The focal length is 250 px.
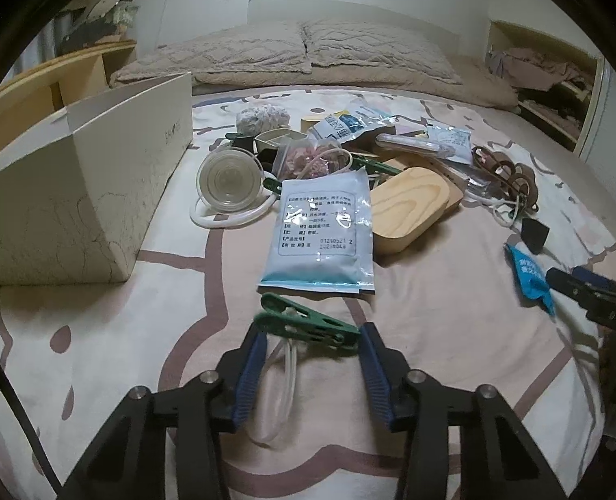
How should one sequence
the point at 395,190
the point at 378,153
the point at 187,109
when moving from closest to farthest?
the point at 395,190 → the point at 378,153 → the point at 187,109

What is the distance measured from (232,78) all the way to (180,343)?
81.8 cm

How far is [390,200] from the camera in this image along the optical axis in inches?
6.52

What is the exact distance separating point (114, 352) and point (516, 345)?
244 mm

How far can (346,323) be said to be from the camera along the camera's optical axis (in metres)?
0.118

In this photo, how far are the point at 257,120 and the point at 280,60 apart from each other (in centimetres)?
57.8

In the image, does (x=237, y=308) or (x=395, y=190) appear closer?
(x=237, y=308)

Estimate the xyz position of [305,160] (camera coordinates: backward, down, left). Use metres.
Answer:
(-0.208, -0.078, 0.002)

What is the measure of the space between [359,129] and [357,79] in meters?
0.675

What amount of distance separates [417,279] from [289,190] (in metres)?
0.109

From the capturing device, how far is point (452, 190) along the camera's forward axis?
202 mm

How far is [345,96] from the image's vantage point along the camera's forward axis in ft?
1.430

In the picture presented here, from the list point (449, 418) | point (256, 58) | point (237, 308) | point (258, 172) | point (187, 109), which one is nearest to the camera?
point (449, 418)

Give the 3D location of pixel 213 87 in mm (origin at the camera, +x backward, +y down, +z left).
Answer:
(-644, -534, 305)

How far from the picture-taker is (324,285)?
14.0cm

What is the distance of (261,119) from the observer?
0.304 metres

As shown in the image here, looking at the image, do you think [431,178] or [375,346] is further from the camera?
[431,178]

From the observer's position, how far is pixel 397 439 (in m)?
0.082

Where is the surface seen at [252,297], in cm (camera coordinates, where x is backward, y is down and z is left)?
(-13.8, 2.7, 3.2)

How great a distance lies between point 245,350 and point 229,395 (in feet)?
0.078

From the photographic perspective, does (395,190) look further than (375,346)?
Yes

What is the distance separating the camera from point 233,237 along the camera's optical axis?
0.572 feet

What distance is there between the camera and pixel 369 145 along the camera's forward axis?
25.3 centimetres
